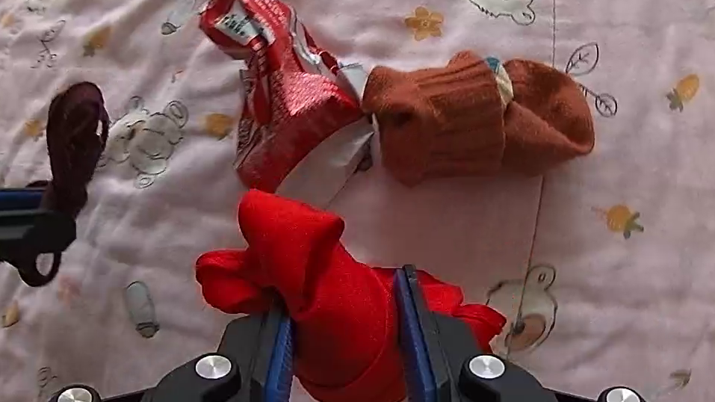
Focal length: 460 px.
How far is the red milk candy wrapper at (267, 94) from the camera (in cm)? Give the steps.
Actual size ≈ 6.9 cm
Edges: (201, 15), (313, 148)
Size in pixels = √((313 − 201)² + (148 − 15)²) = 174 px
Depth = focal length × actual size ÷ size in pixels = 460 × 6.9 ÷ 174 = 18.2 cm
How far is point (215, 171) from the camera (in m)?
0.206
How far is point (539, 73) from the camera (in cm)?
17.1
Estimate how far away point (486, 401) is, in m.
0.067
